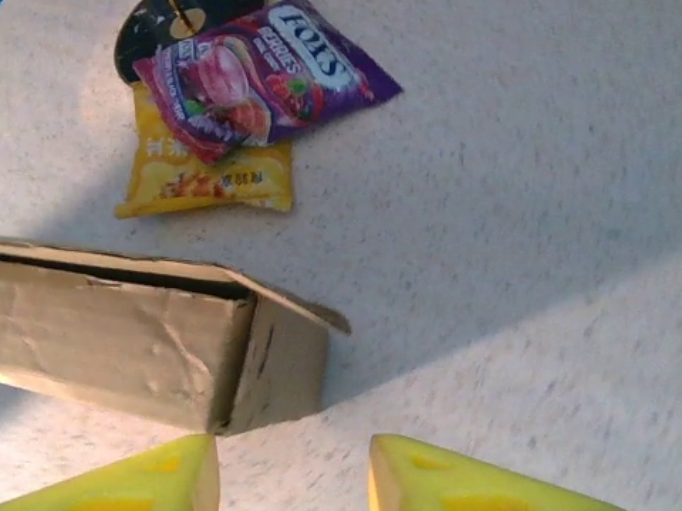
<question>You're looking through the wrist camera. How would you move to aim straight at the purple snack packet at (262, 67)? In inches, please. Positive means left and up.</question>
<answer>0.8, 0.7</answer>
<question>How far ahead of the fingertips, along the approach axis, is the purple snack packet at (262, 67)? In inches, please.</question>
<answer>14.0</answer>
